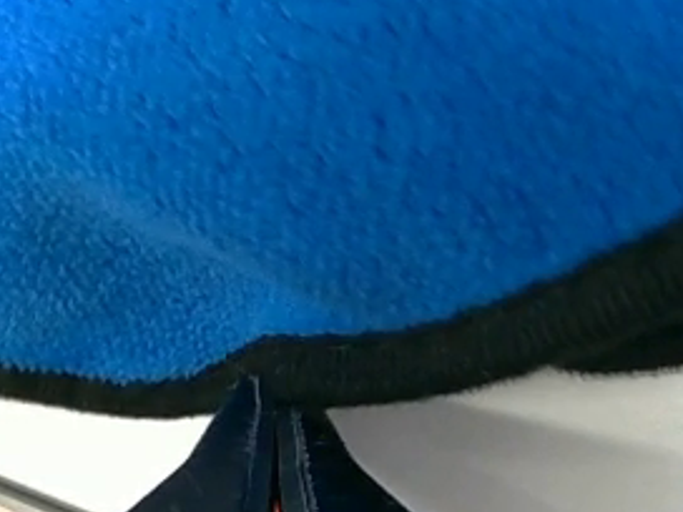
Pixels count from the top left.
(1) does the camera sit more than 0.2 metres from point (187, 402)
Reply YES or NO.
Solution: NO.
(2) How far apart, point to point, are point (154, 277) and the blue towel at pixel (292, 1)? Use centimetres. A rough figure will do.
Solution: roughly 4 centimetres
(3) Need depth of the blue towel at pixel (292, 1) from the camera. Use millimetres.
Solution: Roughly 115 millimetres from the viewpoint.
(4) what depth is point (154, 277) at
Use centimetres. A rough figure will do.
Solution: Depth: 13 centimetres.
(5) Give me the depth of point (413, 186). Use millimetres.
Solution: Estimated at 115 millimetres.
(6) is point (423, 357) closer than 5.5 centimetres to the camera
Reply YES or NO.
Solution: NO.
